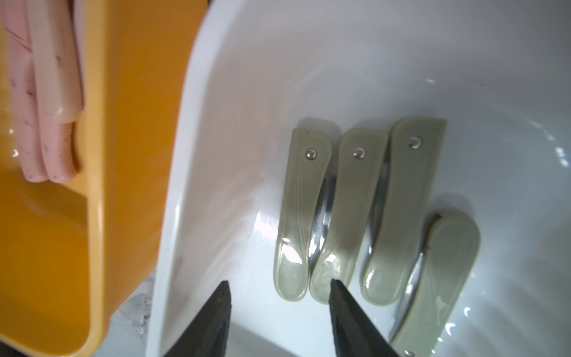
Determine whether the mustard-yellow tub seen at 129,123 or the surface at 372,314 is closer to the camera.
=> mustard-yellow tub seen at 129,123
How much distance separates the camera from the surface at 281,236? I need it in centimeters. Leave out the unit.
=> 11.6
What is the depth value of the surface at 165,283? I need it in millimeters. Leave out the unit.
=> 63
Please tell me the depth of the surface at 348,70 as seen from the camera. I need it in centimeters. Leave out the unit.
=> 9.7
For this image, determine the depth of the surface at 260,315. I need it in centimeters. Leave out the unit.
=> 14.7
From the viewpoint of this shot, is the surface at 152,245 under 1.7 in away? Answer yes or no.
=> no
